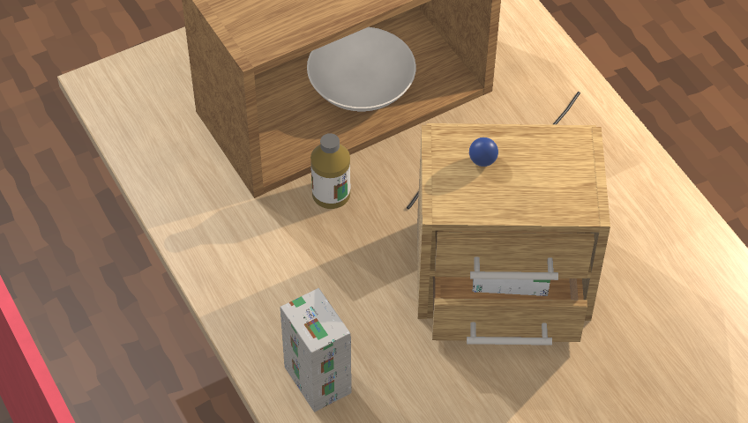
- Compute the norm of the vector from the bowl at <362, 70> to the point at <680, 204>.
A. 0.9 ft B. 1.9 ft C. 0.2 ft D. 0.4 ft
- B
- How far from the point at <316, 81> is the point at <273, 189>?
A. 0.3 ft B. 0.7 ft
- B
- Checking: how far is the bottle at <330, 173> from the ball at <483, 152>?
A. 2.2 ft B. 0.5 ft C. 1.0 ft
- C
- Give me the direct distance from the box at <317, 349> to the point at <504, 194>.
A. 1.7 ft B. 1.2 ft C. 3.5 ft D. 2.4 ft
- B
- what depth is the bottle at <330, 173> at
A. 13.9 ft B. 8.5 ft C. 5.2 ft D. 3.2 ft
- B
